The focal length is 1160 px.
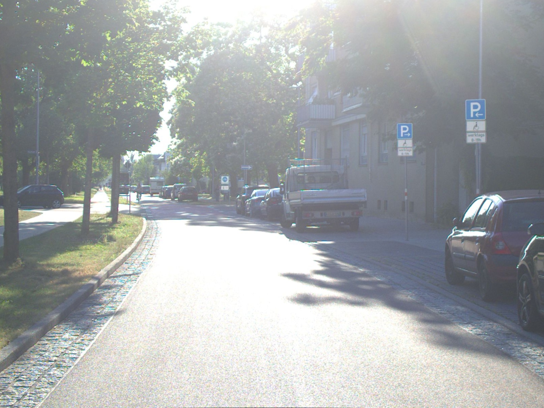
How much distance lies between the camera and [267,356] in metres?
10.9

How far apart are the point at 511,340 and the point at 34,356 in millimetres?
5104

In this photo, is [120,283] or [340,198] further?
[340,198]

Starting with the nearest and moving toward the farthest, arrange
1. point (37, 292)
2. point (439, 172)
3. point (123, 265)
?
point (37, 292)
point (123, 265)
point (439, 172)

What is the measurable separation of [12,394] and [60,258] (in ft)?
46.7

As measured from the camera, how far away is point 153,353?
1129cm

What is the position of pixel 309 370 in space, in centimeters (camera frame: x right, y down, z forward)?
(33, 145, 1024)

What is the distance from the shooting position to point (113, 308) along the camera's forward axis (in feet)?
50.0

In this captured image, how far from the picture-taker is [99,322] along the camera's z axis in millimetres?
13820

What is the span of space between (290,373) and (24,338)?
3248 millimetres

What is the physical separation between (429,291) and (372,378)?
7.79m

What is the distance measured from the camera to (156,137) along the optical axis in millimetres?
39778

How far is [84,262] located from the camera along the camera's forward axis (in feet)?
72.9

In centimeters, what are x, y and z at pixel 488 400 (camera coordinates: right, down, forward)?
(166, 150, 901)

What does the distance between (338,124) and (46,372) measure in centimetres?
5296

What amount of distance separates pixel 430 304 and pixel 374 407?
285 inches

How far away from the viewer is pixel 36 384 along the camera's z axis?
32.4ft

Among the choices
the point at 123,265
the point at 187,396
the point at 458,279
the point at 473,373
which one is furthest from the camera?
the point at 123,265

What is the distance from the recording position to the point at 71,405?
8.93 metres

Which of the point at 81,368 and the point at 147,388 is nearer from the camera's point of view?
the point at 147,388

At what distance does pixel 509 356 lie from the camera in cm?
1134

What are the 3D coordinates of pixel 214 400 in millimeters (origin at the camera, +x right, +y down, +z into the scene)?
(-441, 1502, 8963)

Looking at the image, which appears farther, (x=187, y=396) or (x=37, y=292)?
(x=37, y=292)
